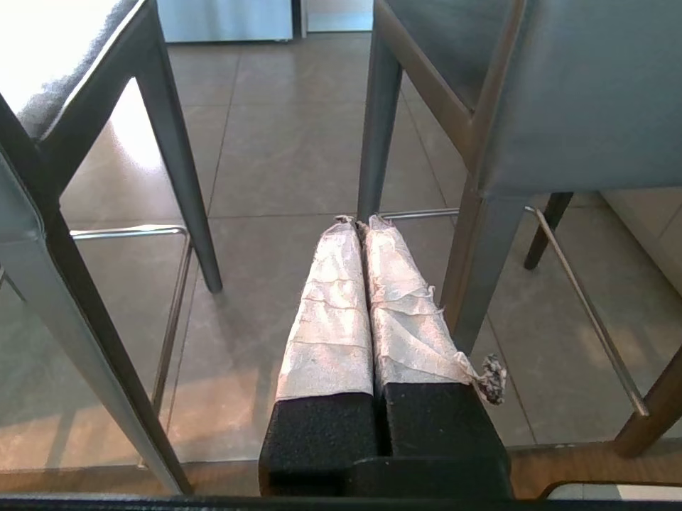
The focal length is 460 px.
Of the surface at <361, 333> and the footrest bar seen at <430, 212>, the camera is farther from the footrest bar seen at <430, 212>.
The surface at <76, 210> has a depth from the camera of 115.1 centimeters.
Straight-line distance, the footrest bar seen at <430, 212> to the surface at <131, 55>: 82.0 centimeters.
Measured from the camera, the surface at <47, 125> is 31.5 centimeters away.
